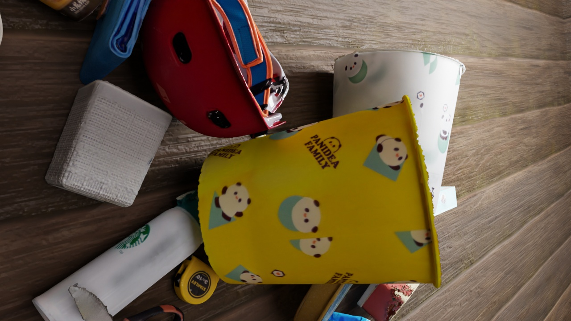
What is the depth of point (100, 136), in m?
0.41
